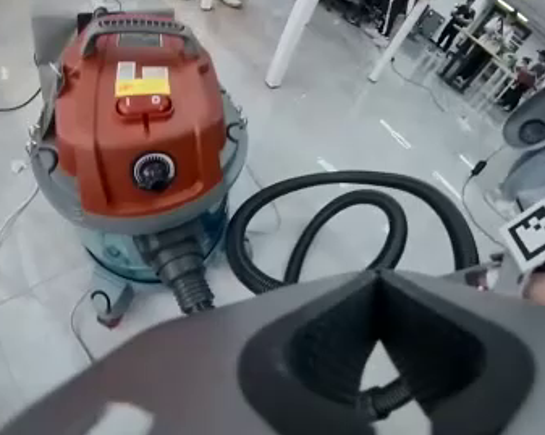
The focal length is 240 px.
Could you estimate how far the surface at (x=395, y=135) is from the camera? Roughly is fine.
Approximately 1.11 m.

Could you estimate how far the surface at (x=358, y=130) is from the camera? Roughly is fine.
Approximately 1.03 m.

Could you estimate how far the surface at (x=468, y=188) is from the camera? Roughly is fine.
Approximately 1.05 m.

Could you estimate how far the surface at (x=372, y=136) is from the camera? Roughly is fine.
Approximately 1.04 m.

Could you estimate how far the surface at (x=277, y=80) is from the camera? Roughly is fine.
Approximately 0.97 m.

Could you estimate how far the surface at (x=222, y=280) is from the camera? Roughly is fine.
Approximately 0.59 m.

